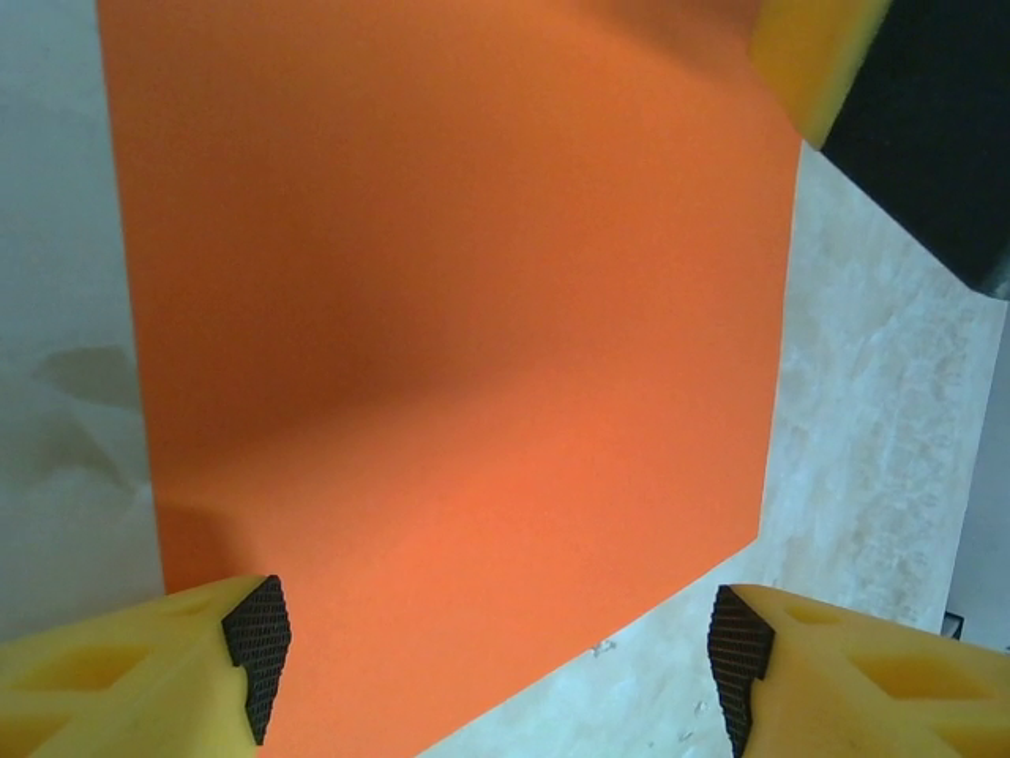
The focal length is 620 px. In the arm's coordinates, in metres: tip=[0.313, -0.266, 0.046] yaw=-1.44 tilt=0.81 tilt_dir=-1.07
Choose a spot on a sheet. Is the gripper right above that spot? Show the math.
Sheet: pixel (458, 348)
Going straight down, the gripper lands at: (381, 543)
Gap right in the image ≈ 0.018 m
Gap up in the image ≈ 0.035 m
Image right, in the arm's axes = (cos(yaw), sin(yaw)) = (cos(-1.44), sin(-1.44)) = (0.130, -0.991)
Image up, in the arm's axes = (-sin(yaw), cos(yaw)) = (0.991, 0.130)
Move = gap right * image right + gap up * image up = 0.018 * (0.130, -0.991) + 0.035 * (0.991, 0.130) = (0.037, -0.013) m
New position = tip + move = (0.313, -0.266) + (0.037, -0.013) = (0.350, -0.279) m
Distance to move = sqrt(0.037^2 + (-0.013)^2) = 0.039 m
Lined up (within 0.02 m)? 0.039 >= 0.02, so no
